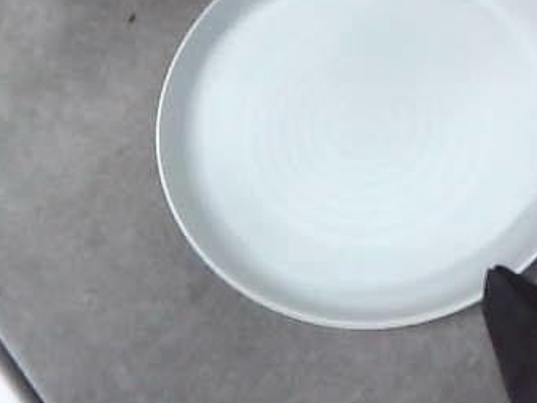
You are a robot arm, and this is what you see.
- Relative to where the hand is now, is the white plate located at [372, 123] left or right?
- right
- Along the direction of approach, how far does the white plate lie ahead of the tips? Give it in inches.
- 7.7 inches
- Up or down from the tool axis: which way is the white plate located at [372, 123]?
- down
